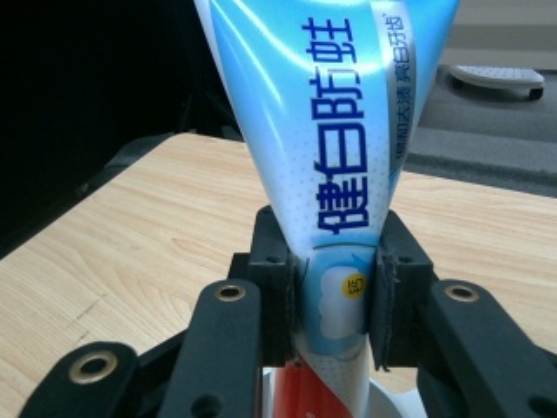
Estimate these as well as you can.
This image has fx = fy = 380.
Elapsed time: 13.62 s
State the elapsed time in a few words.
13.62 s

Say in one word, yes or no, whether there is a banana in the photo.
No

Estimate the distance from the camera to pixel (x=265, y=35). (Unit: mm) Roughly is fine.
72 mm

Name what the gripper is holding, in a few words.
a toothpaste tube

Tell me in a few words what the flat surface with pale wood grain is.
a tabletop

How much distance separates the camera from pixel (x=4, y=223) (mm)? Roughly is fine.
1306 mm

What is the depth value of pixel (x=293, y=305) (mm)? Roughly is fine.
83 mm

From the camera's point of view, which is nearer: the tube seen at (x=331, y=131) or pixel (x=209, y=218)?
The tube seen at (x=331, y=131)

